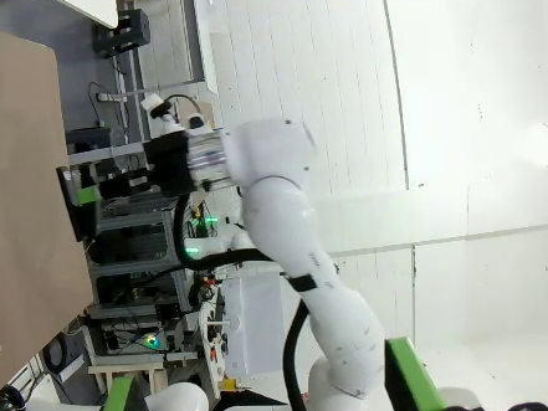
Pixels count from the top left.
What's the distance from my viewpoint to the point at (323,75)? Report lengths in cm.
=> 371 centimeters
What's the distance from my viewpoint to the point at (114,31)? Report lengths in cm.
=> 312 centimeters
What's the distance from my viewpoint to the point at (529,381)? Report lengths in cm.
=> 309 centimeters
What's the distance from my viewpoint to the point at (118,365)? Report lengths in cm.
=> 256 centimeters
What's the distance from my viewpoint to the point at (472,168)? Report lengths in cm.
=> 372 centimeters
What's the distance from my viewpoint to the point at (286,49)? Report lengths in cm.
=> 369 centimeters
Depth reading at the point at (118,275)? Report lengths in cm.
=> 251 centimeters
